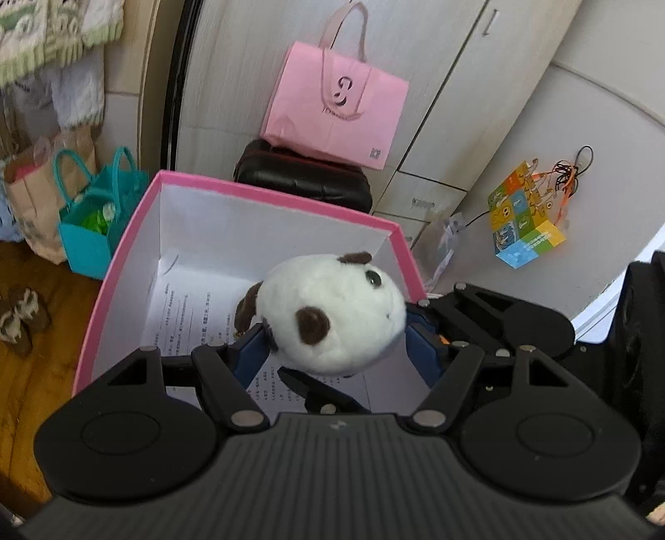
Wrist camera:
is the spot at [313, 143] closer than 100 cm to the camera
Yes
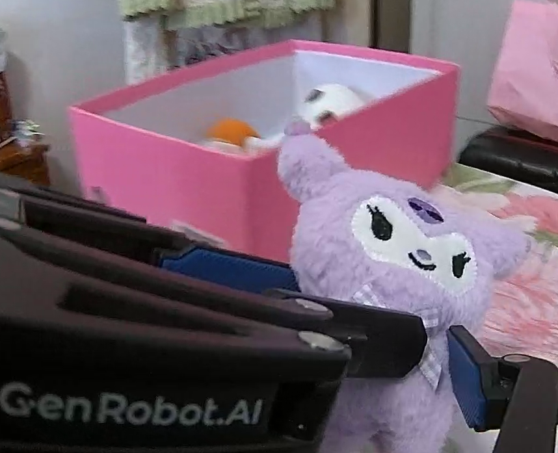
is the spot at [106, 190] closer than 80 cm to the camera
Yes
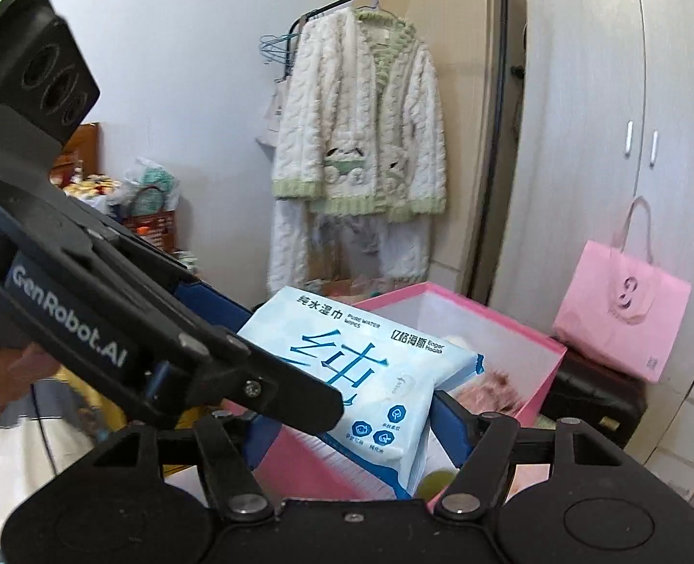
is the spot at [493, 160] closer than 100 cm to the camera
Yes
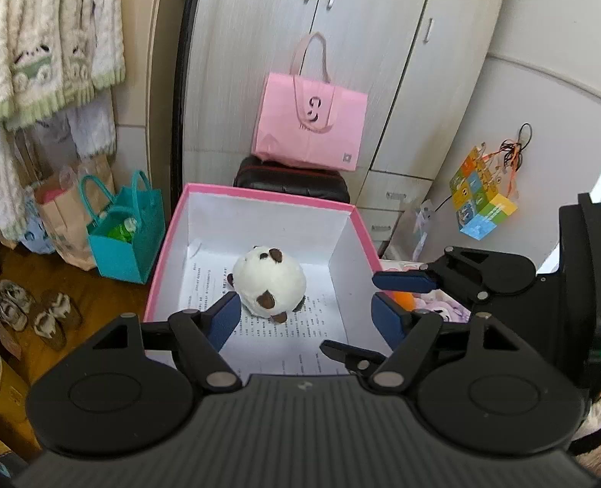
is the spot at [186, 199] closer than 60 cm to the camera
Yes
